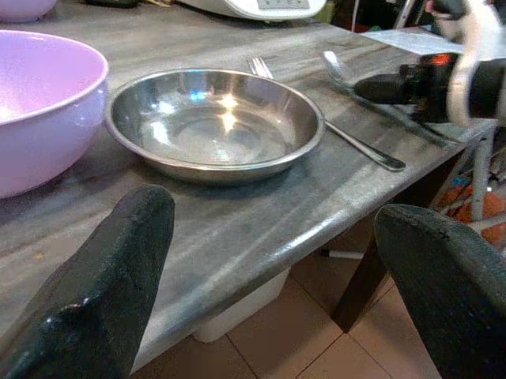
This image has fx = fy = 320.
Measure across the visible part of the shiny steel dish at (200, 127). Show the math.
Physical span ≈ 14.9 cm
Endpoints: (107, 127), (324, 127)
Span in pixels = 324 - 107 = 217 px
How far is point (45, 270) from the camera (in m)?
0.151
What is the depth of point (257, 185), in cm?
21.7
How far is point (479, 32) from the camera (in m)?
0.253
